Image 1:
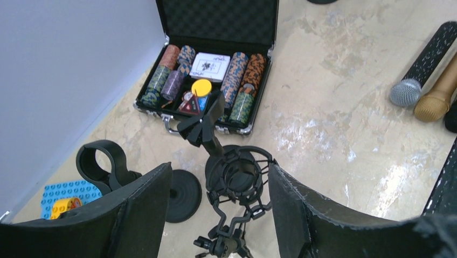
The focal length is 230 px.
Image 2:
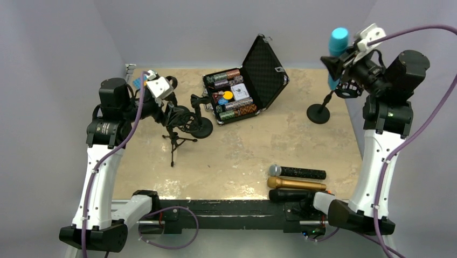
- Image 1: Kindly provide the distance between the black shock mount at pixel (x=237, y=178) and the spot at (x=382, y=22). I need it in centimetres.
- They're about 56.1 cm apart.
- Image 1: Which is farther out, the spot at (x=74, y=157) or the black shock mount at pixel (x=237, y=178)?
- The spot at (x=74, y=157) sits farther back.
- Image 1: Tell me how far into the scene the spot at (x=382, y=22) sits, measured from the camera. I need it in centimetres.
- 56.7 cm or so.
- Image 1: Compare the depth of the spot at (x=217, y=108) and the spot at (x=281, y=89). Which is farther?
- The spot at (x=281, y=89) is deeper.
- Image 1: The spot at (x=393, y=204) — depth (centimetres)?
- About 41.0 cm.
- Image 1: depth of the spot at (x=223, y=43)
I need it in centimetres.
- It's about 58.2 cm away.
